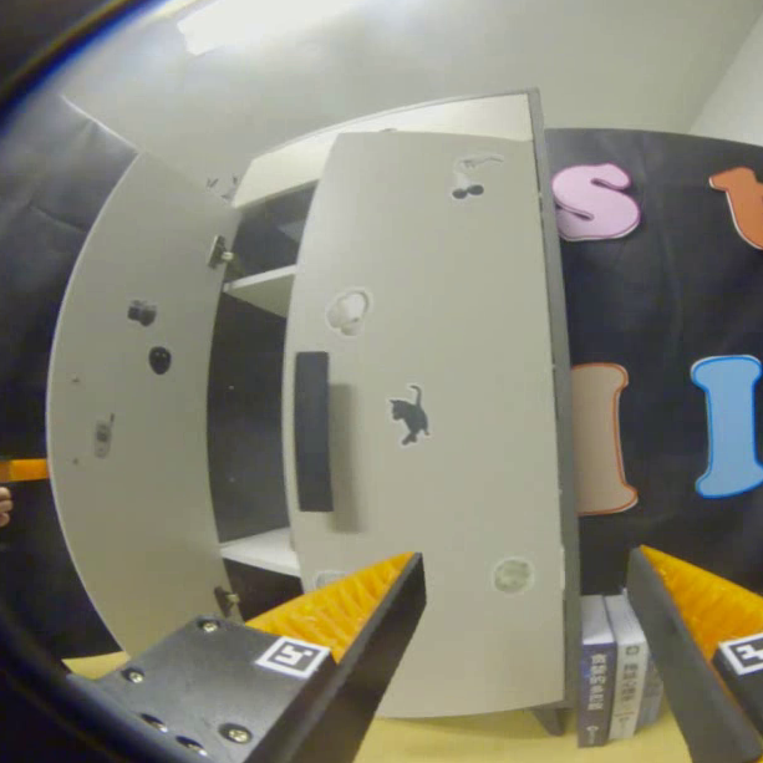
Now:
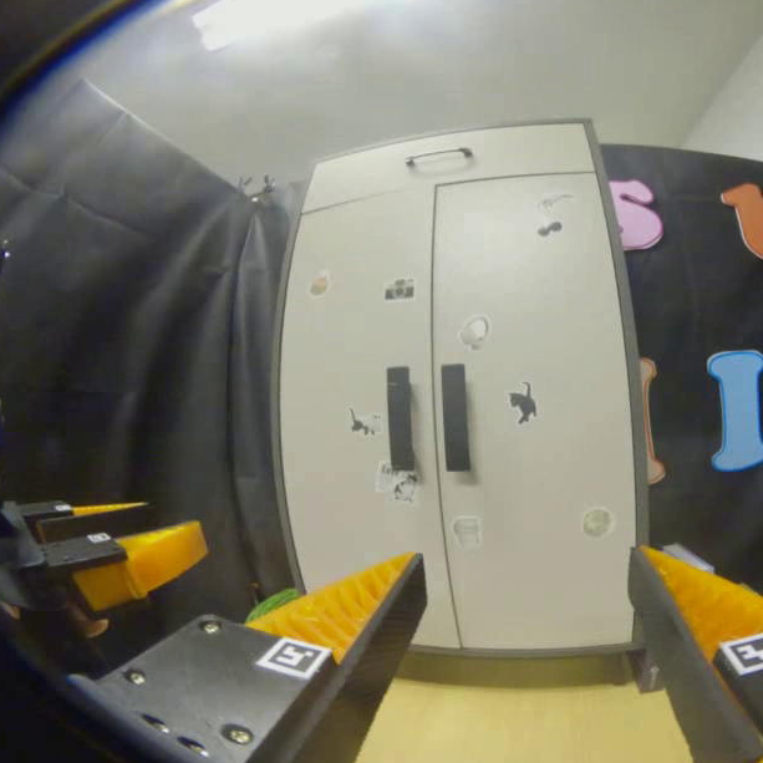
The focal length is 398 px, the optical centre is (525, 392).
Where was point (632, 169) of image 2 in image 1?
[607, 152]
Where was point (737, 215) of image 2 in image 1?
[728, 201]
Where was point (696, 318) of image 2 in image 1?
[678, 317]
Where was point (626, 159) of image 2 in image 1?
[600, 141]
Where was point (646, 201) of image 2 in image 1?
[621, 185]
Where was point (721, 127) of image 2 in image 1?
[723, 117]
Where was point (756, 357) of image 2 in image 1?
[750, 363]
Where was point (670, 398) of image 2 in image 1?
[645, 412]
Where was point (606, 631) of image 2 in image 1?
[534, 690]
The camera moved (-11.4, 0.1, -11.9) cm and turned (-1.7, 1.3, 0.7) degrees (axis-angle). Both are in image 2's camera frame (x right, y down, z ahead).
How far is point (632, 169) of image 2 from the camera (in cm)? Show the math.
In image 1: (607, 152)
Lens distortion: too large to triangulate
Depth by eye ~ 86.6 cm
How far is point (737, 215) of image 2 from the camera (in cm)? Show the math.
In image 1: (728, 201)
Lens distortion: too large to triangulate
Depth by eye ~ 85.0 cm
